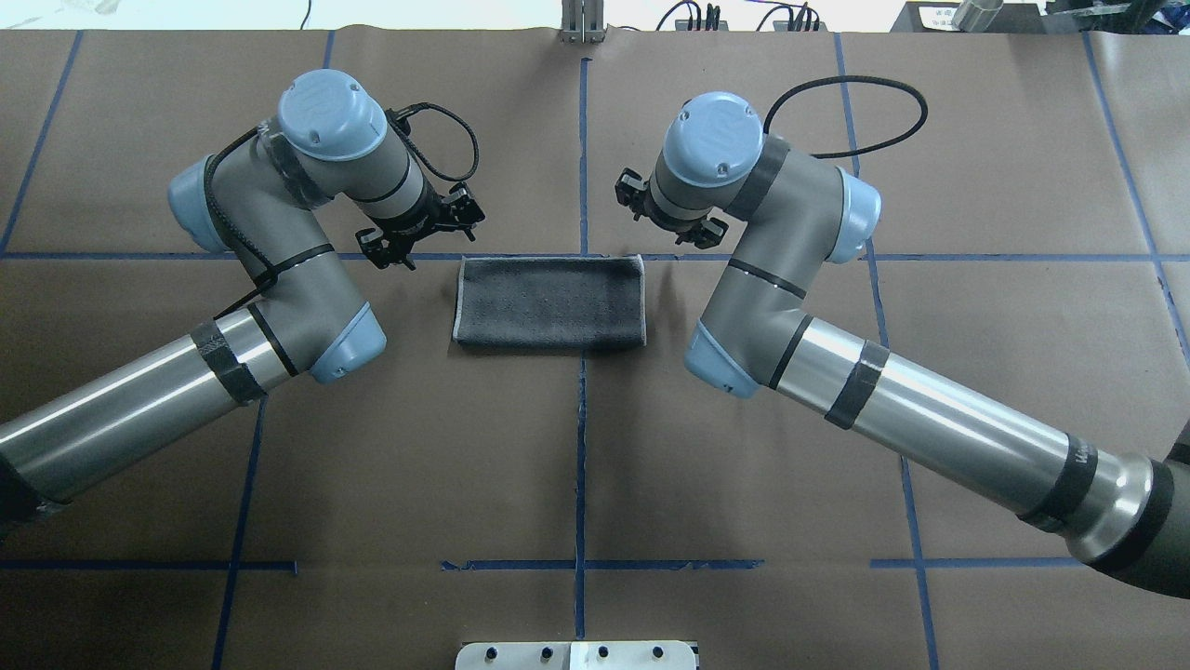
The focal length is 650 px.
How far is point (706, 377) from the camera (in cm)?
57.5
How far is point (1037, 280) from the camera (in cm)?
89.1
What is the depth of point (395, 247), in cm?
79.9
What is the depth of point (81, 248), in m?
0.894
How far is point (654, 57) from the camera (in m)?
1.024
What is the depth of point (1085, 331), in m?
0.861
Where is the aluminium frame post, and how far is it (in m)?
(582, 20), 0.991 m
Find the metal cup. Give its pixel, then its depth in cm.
(975, 16), 107.9 cm
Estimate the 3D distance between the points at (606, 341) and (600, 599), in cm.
30.9
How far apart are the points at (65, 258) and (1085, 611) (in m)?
1.362
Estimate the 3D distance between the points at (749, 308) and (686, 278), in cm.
33.1
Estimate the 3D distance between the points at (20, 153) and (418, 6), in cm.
66.2
